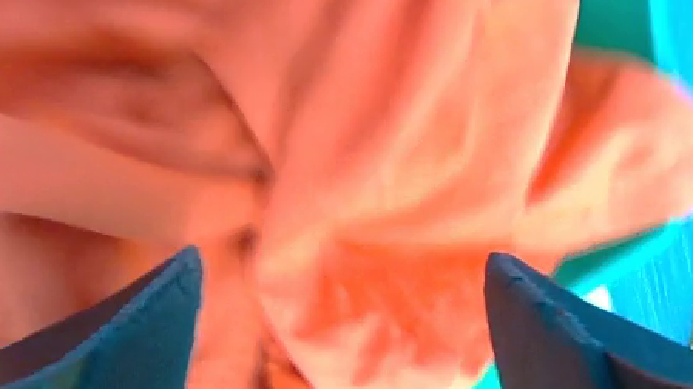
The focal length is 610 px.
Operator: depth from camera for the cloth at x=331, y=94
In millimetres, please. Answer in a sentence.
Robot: Its depth is about 181 millimeters.
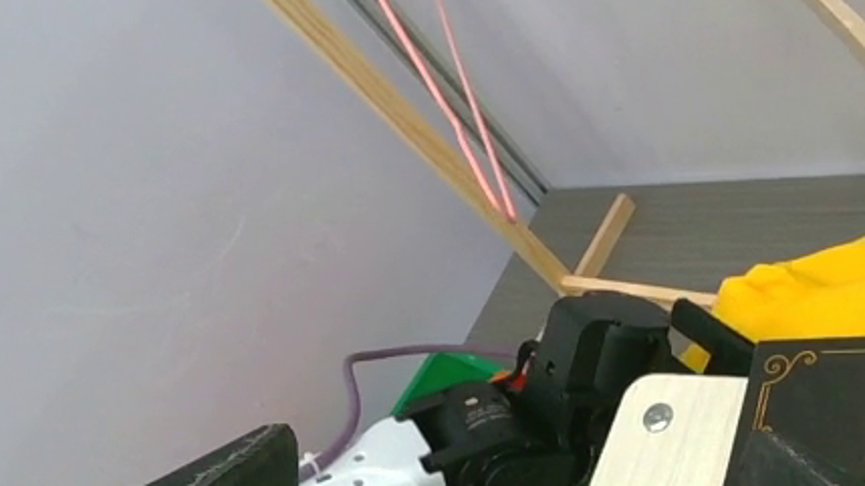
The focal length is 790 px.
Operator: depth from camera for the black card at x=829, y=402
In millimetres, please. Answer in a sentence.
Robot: Its depth is about 245 millimeters.
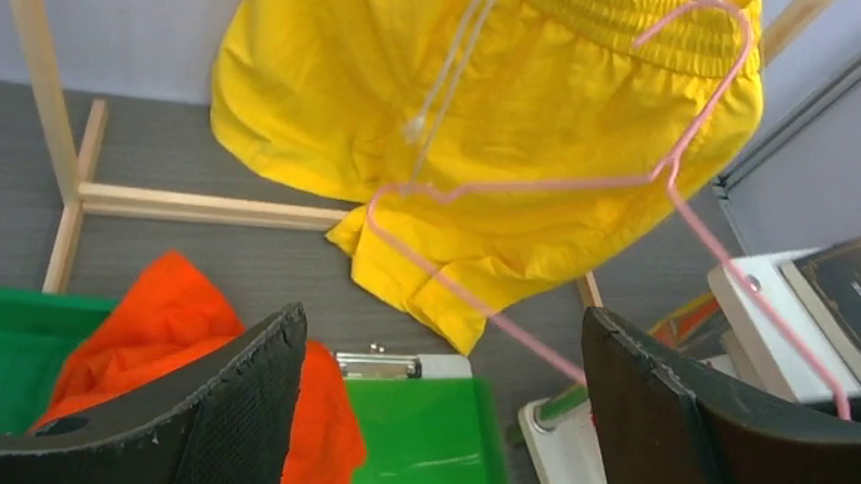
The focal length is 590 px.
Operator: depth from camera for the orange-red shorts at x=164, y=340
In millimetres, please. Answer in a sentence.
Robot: Its depth is about 485 millimeters.
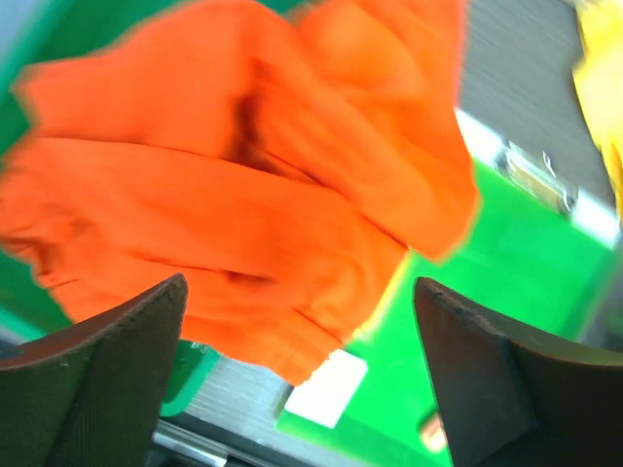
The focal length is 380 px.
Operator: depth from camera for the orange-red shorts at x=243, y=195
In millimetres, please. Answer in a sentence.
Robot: Its depth is about 234 millimeters.
